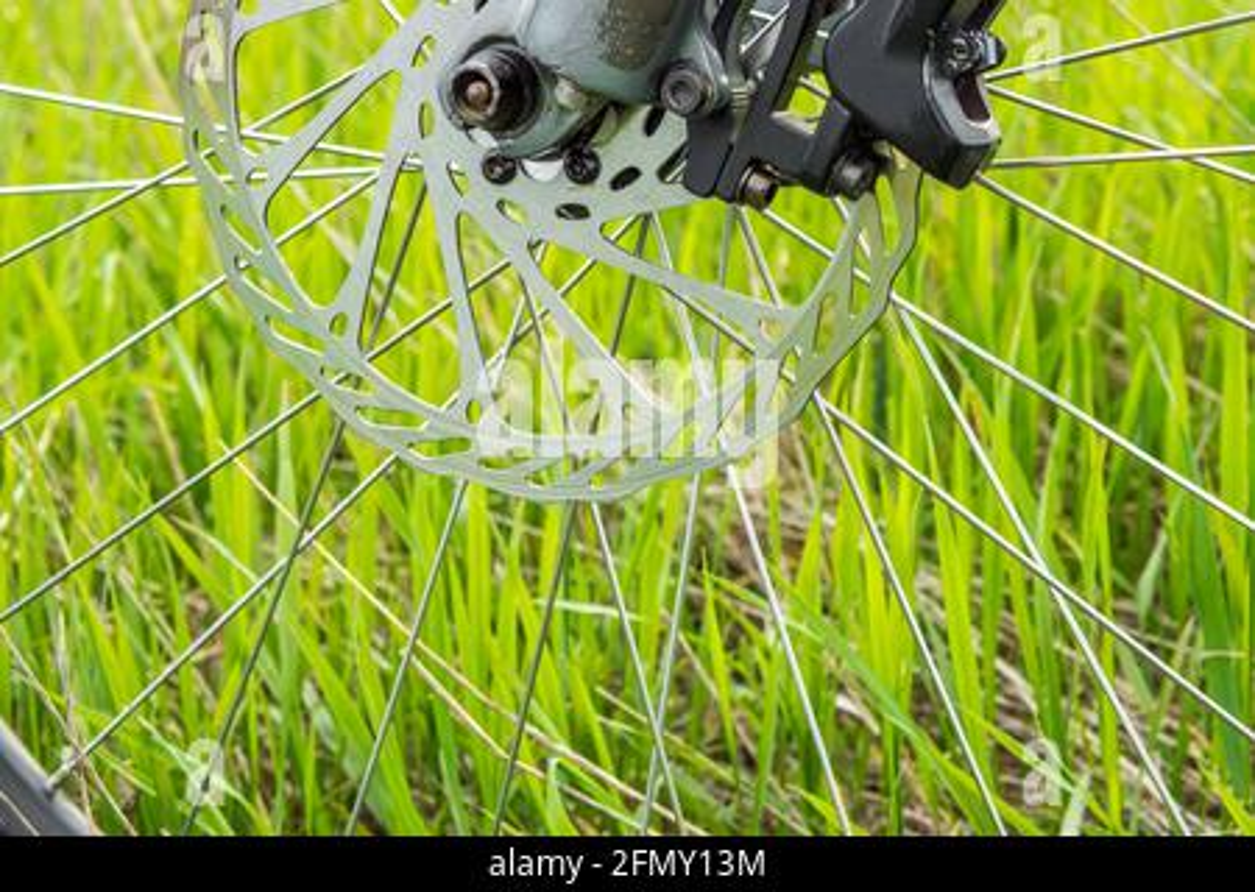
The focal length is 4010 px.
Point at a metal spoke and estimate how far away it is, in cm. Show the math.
Position in the image: (302, 525)
Edges: (185, 832), (425, 190)
Apparent size = sqrt((425 - 185)**2 + (832 - 190)**2) = 685 px
True size ~ 16.0 cm
Depth = focal length * true size / apparent size = 4010 * 16.0 / 685 = 93.7 cm
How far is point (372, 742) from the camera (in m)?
0.997
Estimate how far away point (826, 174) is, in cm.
79.4
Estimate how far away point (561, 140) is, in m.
0.818
